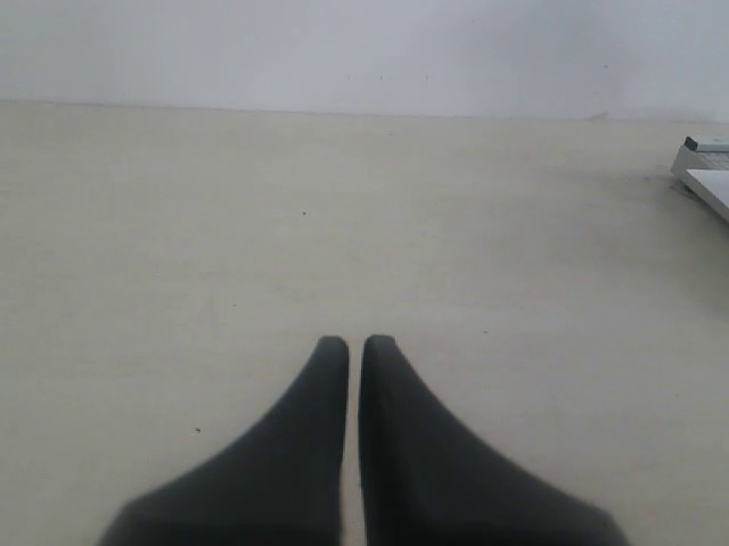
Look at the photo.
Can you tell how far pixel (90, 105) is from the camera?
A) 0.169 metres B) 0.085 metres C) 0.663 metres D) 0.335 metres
C
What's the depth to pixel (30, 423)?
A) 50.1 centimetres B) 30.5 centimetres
B
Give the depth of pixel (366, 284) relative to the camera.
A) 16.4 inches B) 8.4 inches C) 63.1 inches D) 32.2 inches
A
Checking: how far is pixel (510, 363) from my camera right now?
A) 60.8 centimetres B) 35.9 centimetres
B
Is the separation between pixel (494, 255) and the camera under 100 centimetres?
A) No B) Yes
B
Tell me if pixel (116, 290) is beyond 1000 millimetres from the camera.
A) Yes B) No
B
